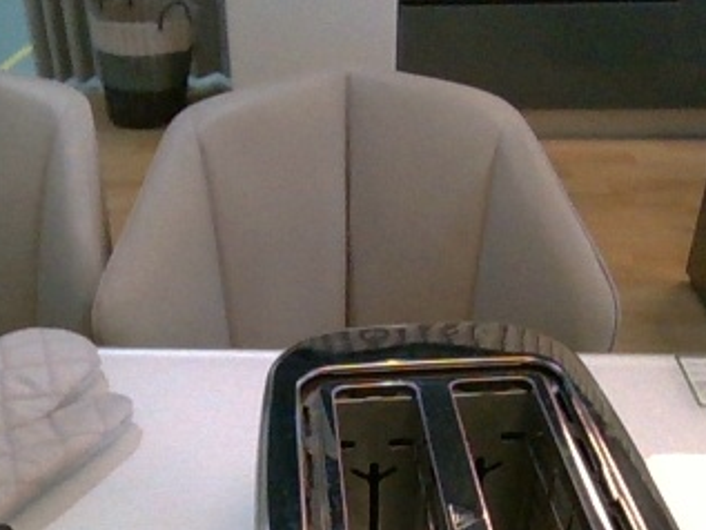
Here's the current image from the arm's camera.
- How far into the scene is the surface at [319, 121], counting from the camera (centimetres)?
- Looks like 89.0 centimetres.
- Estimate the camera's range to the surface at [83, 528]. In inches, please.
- It's roughly 22.4 inches from the lens.
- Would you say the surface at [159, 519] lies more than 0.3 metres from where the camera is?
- yep
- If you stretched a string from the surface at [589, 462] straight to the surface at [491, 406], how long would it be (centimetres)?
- My estimate is 5.9 centimetres.
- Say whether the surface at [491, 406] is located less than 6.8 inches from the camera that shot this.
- nope
